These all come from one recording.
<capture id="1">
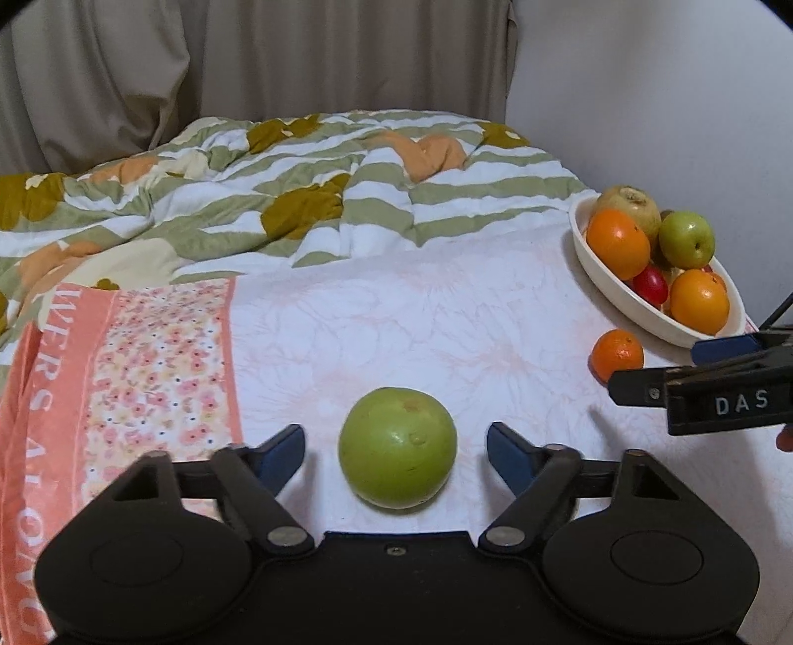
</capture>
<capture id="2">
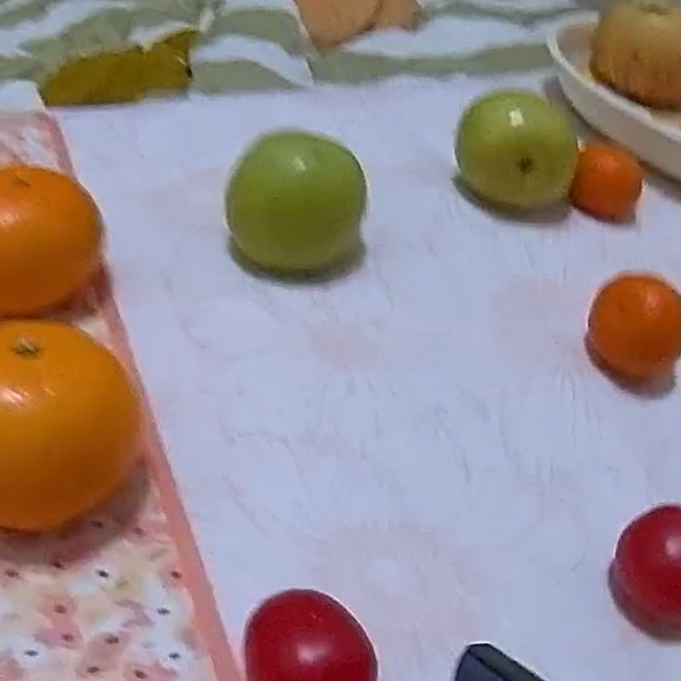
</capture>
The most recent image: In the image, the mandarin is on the left.
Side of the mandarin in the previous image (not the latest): right.
